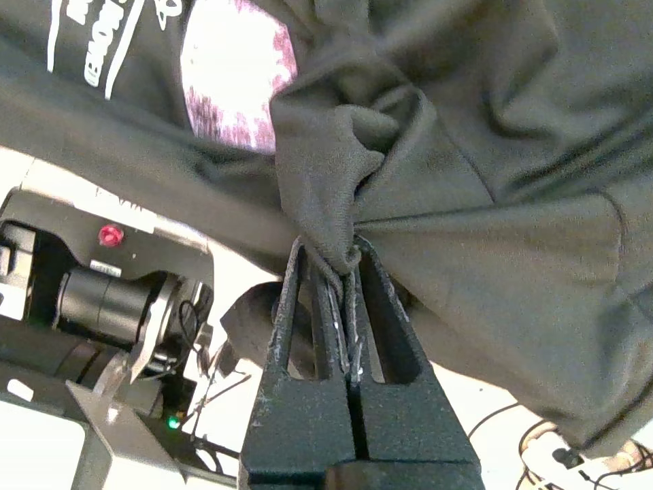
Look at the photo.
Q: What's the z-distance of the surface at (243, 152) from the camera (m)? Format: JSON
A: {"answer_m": 0.16}
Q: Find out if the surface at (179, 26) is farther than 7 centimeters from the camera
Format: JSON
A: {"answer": true}
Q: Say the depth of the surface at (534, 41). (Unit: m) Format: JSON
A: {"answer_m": 0.14}
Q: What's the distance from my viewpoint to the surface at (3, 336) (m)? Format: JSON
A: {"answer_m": 0.39}
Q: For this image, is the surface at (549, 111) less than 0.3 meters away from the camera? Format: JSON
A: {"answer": true}
